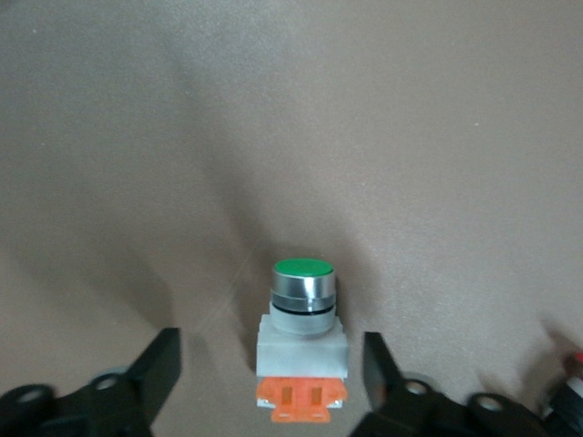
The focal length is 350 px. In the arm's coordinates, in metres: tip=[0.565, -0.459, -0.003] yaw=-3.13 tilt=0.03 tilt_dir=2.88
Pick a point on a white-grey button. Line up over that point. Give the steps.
White-grey button: pixel (302, 331)
Spot straight below the gripper: (272, 355)
Offset right in the picture ≈ 0.013 m
Offset up in the picture ≈ 0.024 m
Picture right, in the arm's axes = (cos(yaw), sin(yaw)) = (cos(-3.13), sin(-3.13)) = (-1.000, -0.012)
Picture up, in the arm's axes = (-sin(yaw), cos(yaw)) = (0.012, -1.000)
Move = offset right × picture right + offset up × picture up = 0.013 × (-1.000, -0.012) + 0.024 × (0.012, -1.000) = (-0.013, -0.024) m
New position = tip + move = (0.565, -0.459) + (-0.013, -0.024) = (0.552, -0.483) m
Length of the move = √((-0.013)² + (-0.024)²) = 0.027 m
Lined up before moving (within 0.02 m)? 0.027 ≥ 0.02, so no
